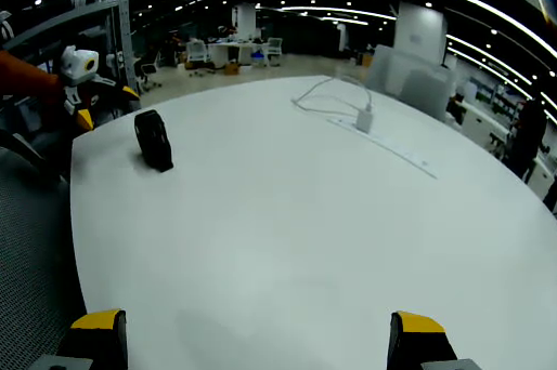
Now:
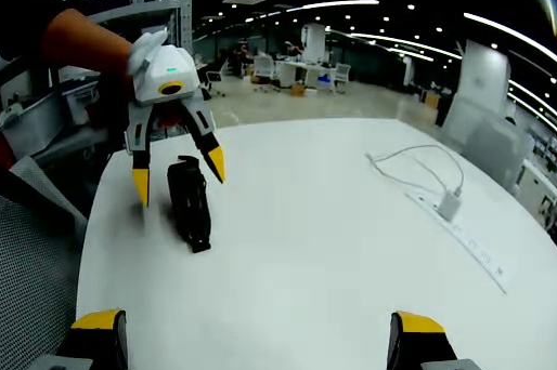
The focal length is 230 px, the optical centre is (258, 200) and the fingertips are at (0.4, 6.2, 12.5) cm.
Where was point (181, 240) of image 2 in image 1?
[149, 170]
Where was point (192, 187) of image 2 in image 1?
[155, 123]
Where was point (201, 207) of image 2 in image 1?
[163, 140]
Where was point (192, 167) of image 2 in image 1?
[151, 112]
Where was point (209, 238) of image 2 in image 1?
[171, 162]
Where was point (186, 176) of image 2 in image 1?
[149, 117]
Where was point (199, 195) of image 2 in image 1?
[161, 129]
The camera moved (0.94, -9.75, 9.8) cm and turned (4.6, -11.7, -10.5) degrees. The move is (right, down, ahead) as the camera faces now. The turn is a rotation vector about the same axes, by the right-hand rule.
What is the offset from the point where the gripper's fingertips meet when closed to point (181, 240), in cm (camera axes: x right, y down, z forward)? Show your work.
In image 1: (149, 170)
Lens distortion: too large to triangulate
Depth by eye ≈ 27.6 cm
Right of the camera ≈ -9.8 cm
Down from the camera ≈ 5.1 cm
Offset = (right, down, depth) - fingertips = (-9.8, 5.1, 27.6) - (0.4, 6.2, 12.5) = (-10.2, -1.1, 15.1) cm
Between the fingers? no
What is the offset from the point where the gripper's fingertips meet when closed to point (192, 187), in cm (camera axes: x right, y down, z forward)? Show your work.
In image 1: (155, 123)
Lens distortion: too large to triangulate
Depth by eye ≈ 27.6 cm
Right of the camera ≈ -8.2 cm
Down from the camera ≈ -1.6 cm
Offset = (right, down, depth) - fingertips = (-8.2, -1.6, 27.6) - (0.4, 6.2, 12.5) = (-8.6, -7.8, 15.1) cm
Between the fingers? no
